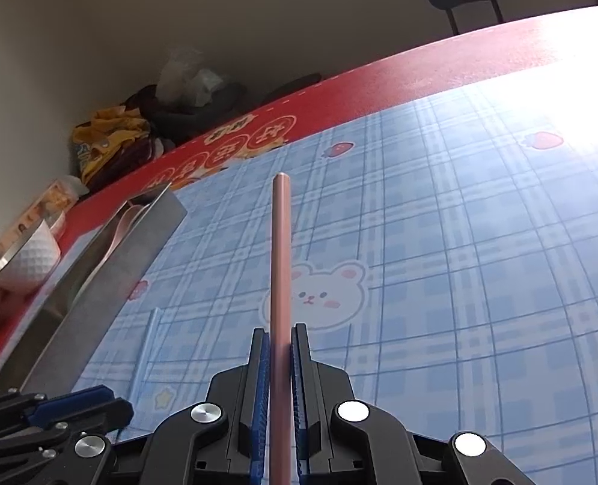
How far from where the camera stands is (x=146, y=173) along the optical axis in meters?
0.65

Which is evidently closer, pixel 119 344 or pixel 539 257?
pixel 539 257

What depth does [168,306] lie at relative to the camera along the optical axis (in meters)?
0.27

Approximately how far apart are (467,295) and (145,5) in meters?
1.45

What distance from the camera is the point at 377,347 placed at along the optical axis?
0.532 ft

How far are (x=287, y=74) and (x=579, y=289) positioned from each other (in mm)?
1257

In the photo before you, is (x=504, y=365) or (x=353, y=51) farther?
(x=353, y=51)

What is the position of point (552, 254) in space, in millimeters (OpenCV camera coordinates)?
(121, 5, 147)

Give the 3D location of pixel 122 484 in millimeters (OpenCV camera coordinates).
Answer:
(-36, 51, 59)

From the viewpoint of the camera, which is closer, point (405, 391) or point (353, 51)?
point (405, 391)

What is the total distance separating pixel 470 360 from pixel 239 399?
98mm

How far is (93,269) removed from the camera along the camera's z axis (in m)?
0.36

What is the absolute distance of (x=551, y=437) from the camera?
0.09 m

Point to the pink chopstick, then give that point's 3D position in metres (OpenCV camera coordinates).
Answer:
(280, 275), at (-0.007, 0.012, 0.133)

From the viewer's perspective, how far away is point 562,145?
19.3 centimetres

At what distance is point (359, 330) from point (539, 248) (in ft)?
0.33

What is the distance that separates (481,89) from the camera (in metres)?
0.30

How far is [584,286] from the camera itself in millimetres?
127
